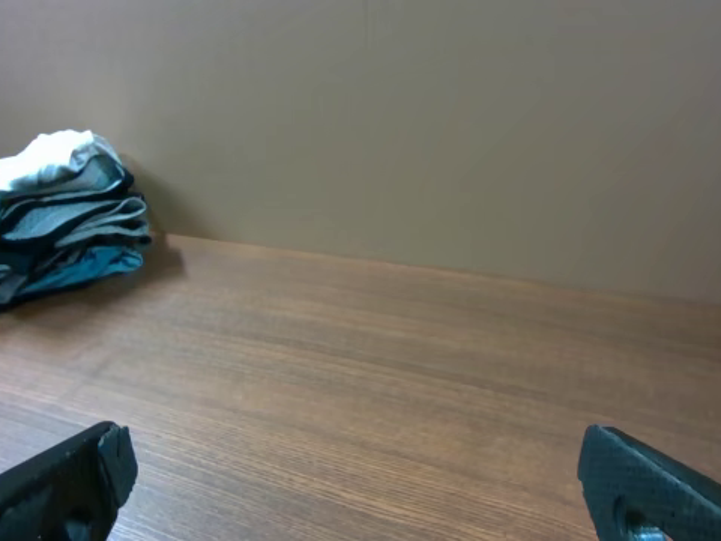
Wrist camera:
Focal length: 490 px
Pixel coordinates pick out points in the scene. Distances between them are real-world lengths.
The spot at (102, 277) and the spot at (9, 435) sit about 28.7 centimetres from each other.
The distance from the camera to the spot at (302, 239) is 69.0 centimetres.
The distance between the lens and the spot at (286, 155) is 64.3 centimetres.
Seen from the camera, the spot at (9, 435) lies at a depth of 36.5 centimetres.
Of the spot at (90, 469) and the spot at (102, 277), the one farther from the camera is the spot at (102, 277).
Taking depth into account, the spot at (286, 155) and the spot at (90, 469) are 59.4 centimetres apart.
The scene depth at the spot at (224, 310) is 54.1 centimetres.
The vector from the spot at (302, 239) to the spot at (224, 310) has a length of 18.6 centimetres.
